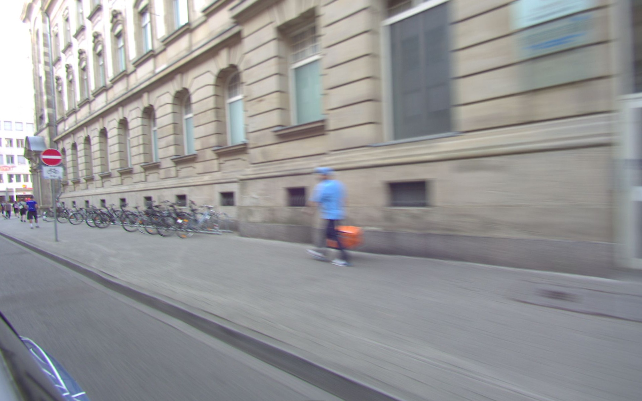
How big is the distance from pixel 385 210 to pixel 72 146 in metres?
27.9

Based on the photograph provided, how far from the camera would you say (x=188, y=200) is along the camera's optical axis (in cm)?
1339

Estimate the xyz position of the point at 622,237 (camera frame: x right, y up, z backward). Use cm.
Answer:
(390, -47, -425)

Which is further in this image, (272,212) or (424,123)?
(272,212)

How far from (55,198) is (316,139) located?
29893 mm

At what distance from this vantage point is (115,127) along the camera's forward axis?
19072 mm

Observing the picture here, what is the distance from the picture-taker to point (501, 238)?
5.13 m

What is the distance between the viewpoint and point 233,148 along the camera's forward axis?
11.4 m

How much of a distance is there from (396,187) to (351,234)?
132 centimetres

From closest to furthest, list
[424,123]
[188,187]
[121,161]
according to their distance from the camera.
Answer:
[424,123]
[188,187]
[121,161]

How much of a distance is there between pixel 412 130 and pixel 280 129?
3.60 meters

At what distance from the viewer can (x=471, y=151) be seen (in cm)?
539

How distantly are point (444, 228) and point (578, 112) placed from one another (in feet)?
8.10

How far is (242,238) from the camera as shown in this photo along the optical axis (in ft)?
32.4

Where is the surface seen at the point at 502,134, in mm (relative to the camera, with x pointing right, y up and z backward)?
(2925, 993, -5239)

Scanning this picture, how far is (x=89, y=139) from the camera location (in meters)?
23.1

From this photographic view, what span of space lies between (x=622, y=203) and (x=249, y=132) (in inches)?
332

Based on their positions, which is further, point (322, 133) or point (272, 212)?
point (272, 212)

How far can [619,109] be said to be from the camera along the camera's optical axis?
14.7 feet

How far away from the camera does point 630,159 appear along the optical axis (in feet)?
14.3

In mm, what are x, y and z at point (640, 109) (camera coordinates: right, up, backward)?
(4469, 1207, -4597)

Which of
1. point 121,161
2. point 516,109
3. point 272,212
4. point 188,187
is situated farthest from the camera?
point 121,161

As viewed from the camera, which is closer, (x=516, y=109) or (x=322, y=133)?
(x=516, y=109)
